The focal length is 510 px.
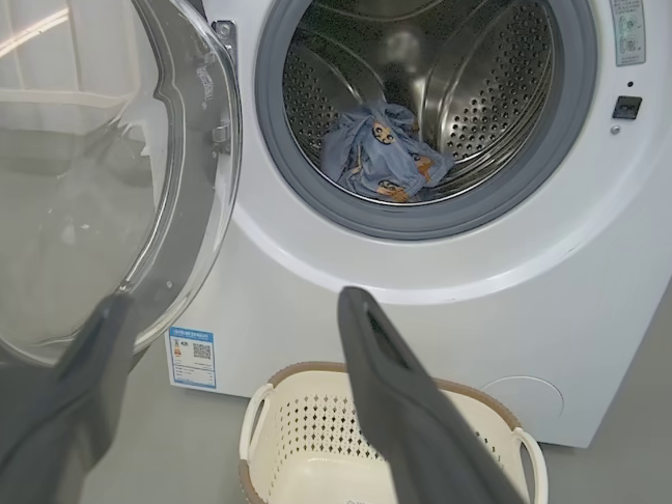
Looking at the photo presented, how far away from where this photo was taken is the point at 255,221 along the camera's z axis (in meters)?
0.57

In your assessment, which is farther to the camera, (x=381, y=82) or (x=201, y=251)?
(x=381, y=82)

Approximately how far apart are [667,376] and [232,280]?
683mm

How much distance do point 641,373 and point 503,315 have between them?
0.39 metres

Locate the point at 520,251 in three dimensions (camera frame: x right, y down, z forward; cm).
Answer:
(19.2, -0.1, 57.1)

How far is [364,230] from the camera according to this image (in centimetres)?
57.6

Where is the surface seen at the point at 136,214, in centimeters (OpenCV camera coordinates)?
(-15.5, -2.8, 37.3)

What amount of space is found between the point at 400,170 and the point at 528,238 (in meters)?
0.16

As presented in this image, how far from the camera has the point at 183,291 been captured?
369 mm

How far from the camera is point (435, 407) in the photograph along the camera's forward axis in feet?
0.26

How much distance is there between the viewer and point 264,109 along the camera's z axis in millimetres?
506

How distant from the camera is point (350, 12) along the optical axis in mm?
746

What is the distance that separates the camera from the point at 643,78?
47.7 cm

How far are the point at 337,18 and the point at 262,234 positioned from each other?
0.39 metres

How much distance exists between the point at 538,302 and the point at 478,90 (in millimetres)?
342

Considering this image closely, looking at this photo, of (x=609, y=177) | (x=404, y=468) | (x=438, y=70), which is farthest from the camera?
(x=438, y=70)

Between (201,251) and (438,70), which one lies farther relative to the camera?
(438,70)

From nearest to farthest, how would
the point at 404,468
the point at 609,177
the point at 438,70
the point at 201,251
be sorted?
1. the point at 404,468
2. the point at 201,251
3. the point at 609,177
4. the point at 438,70

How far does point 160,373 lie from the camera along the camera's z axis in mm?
743

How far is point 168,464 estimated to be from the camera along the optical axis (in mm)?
617

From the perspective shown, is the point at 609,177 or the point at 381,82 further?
the point at 381,82

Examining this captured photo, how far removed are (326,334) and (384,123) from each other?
0.874ft

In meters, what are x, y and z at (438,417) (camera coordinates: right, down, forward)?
(0.014, 0.024, 0.078)
